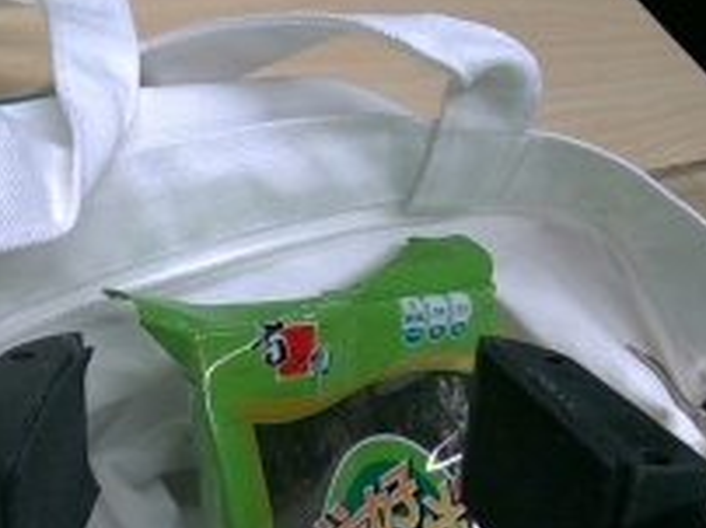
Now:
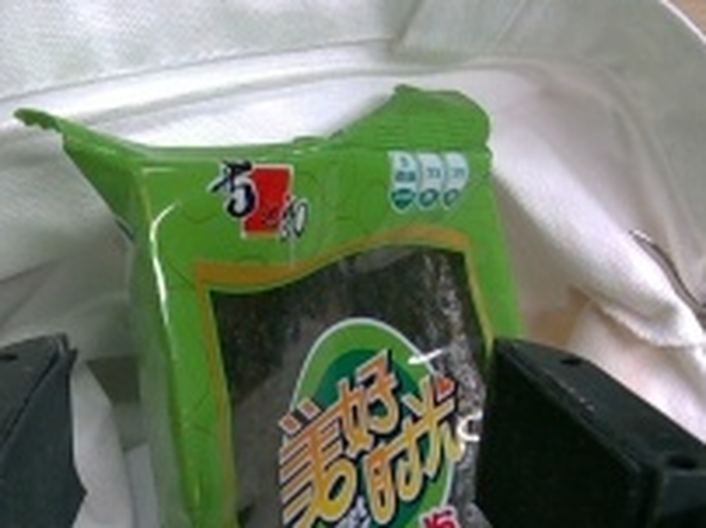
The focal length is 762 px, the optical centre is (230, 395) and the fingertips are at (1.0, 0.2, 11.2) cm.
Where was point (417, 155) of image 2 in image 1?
[424, 299]
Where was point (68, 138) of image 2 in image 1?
[142, 312]
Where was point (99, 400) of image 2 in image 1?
[168, 505]
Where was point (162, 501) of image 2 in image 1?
out of view
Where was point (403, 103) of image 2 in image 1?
[413, 253]
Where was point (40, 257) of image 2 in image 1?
[119, 394]
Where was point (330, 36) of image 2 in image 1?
[350, 203]
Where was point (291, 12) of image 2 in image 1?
[316, 190]
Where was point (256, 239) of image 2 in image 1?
[290, 380]
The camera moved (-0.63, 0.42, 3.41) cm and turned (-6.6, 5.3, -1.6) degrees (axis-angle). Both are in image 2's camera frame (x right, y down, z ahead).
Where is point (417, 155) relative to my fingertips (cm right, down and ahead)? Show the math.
Match in image 1: (424, 299)
Lens distortion: small
Corrected for the turn = (424, 299) rotated by (6.6, -5.3, 1.6) degrees = (357, 215)
Disparity in x = 357 − 417 = -60 px
Pixels from centre = 357 − 230 = 127 px
Depth = (focal length × move right − pixels from centre × move ahead) ÷ disparity = (762 × (-0.63) − 127 × 3.41) ÷ (-60) = (-480.06 − 433.07) ÷ (-60) = -913.13 ÷ (-60) = 15.2 cm
Right of the camera = (x − centre x) × depth ÷ focal length = (417 − 230) × 15.2 ÷ 762 = 3.7 cm
Down from the camera = (y − centre y) × depth ÷ focal length = (155 − 395) × 15.2 ÷ 762 = -4.8 cm
From the fingertips = (right, down, depth) − fingertips = (3.7, -4.8, 15.2) − (1.0, 0.2, 11.2) = (2.7, -5.0, 4.0) cm
If I closed now, would that point be between the fingertips? no
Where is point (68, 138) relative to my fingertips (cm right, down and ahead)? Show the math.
Match in image 1: (142, 312)
Lens distortion: small
Corrected for the turn = (142, 312) rotated by (6.6, -5.3, 1.6) degrees = (71, 216)
Disparity in y = 216 − 138 = 78 px
Pixels from centre = 216 − 395 = -179 px
Depth = (focal length × move down − pixels from centre × move ahead) ÷ disparity = (762 × 0.42 − (-179) × 3.41) ÷ 78 = (320.04 − (-610.39)) ÷ 78 = 930.43 ÷ 78 = 11.9 cm
Right of the camera = (x − centre x) × depth ÷ focal length = (68 − 230) × 11.9 ÷ 762 = -2.5 cm
Down from the camera = (y − centre y) × depth ÷ focal length = (138 − 395) × 11.9 ÷ 762 = -4.0 cm
From the fingertips = (right, down, depth) − fingertips = (-2.5, -4.0, 11.9) − (1.0, 0.2, 11.2) = (-3.5, -4.2, 0.7) cm
If I closed now, would that point be between the fingertips? no
